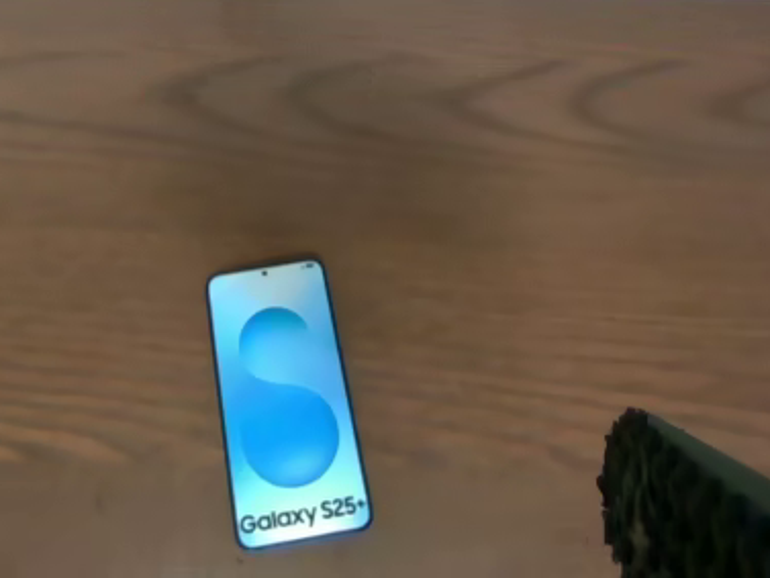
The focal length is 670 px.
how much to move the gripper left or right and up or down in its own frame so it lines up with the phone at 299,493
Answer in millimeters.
4 millimeters to the right and 227 millimeters down
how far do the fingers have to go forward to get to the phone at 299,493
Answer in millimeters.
about 187 millimeters
